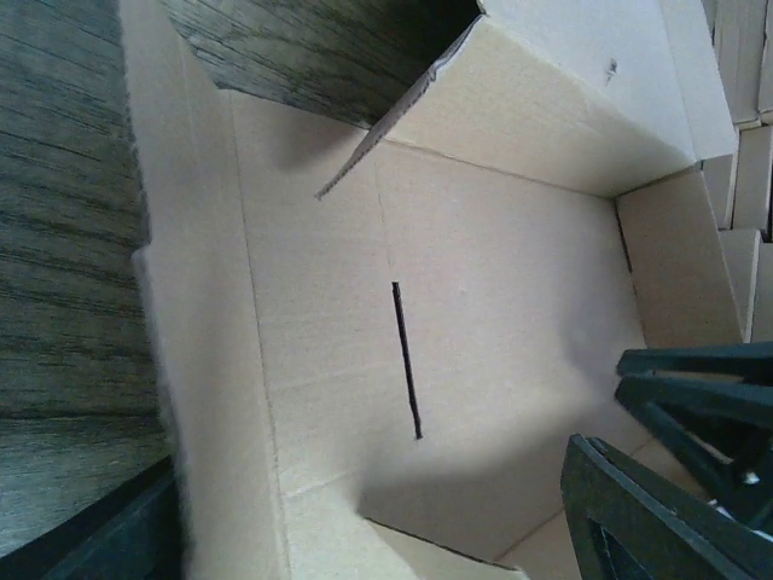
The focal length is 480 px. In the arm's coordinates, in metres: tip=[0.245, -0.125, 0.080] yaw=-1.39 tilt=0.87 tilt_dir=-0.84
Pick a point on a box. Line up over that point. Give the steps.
Box: at (463, 253)
Going straight down, the gripper lands at: (227, 404)
Offset right in the picture: about 0.123 m
Offset up in the picture: about 0.052 m
Picture right, in the arm's axes = (cos(yaw), sin(yaw)) = (cos(-1.39), sin(-1.39)) = (0.180, -0.984)
Picture up, in the arm's axes = (-sin(yaw), cos(yaw)) = (0.984, 0.180)
Move = offset right * picture right + offset up * picture up = 0.123 * (0.180, -0.984) + 0.052 * (0.984, 0.180) = (0.073, -0.112) m
Goal = tip + move = (0.245, -0.125) + (0.073, -0.112) = (0.318, -0.237) m
Length of the move = sqrt(0.073^2 + (-0.112)^2) = 0.134 m
Lined up before the move (within 0.02 m)? 0.134 >= 0.02, so no
